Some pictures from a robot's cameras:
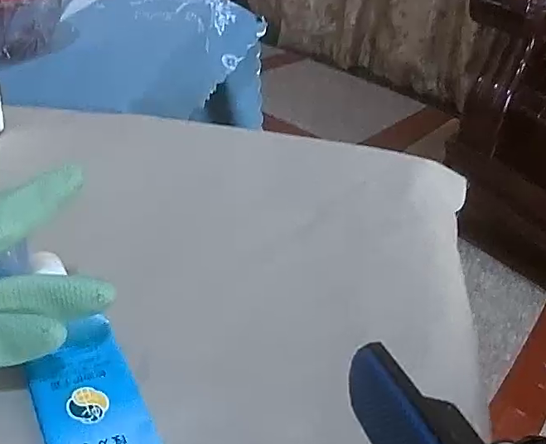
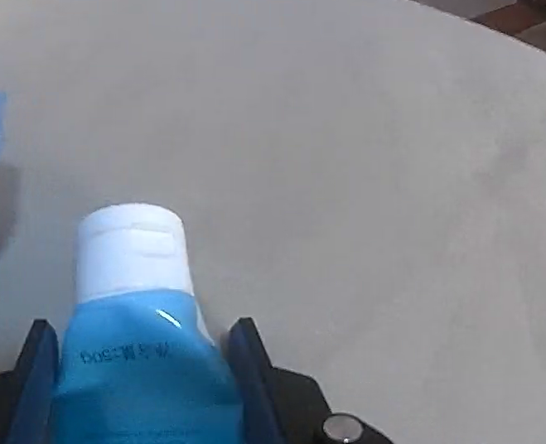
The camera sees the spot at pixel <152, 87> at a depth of 188 mm.
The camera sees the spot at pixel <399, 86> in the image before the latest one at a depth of 2011 mm.
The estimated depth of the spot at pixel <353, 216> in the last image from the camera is 162 mm.
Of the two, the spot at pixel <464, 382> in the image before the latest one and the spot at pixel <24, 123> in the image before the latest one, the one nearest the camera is the spot at pixel <464, 382> in the image before the latest one.
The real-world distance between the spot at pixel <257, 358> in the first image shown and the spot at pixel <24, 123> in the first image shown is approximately 317 mm.
